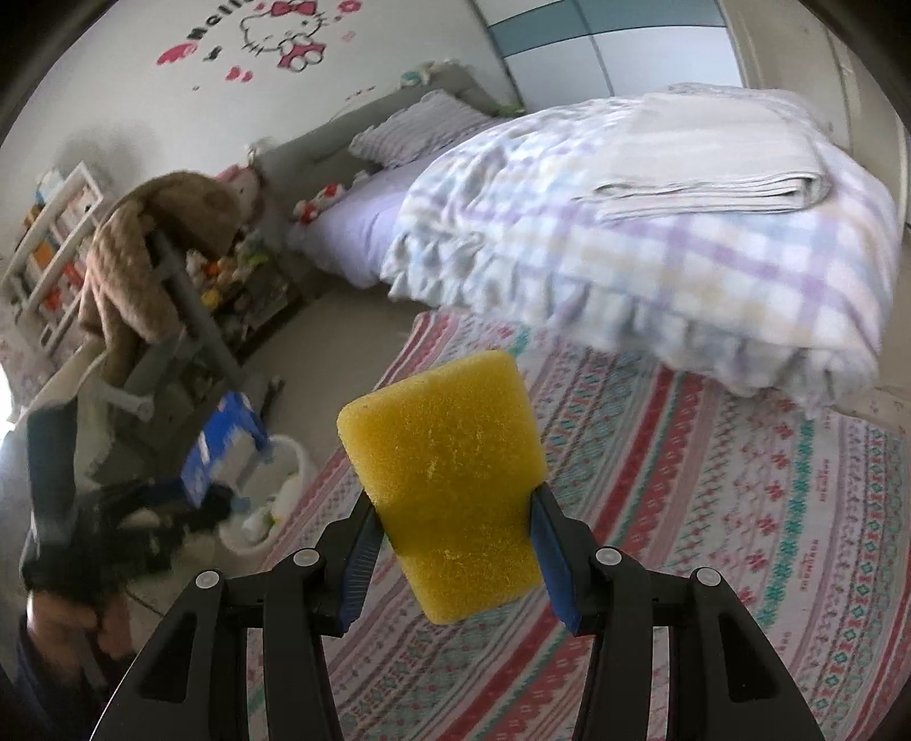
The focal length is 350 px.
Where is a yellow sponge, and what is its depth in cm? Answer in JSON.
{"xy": [444, 448], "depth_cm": 10.0}
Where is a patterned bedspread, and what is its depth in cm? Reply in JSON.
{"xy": [688, 474], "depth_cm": 22.4}
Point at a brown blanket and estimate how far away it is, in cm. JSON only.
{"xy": [191, 222], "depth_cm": 71.6}
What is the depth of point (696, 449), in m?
0.231
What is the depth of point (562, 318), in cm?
29.4
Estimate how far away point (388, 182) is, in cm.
100.3
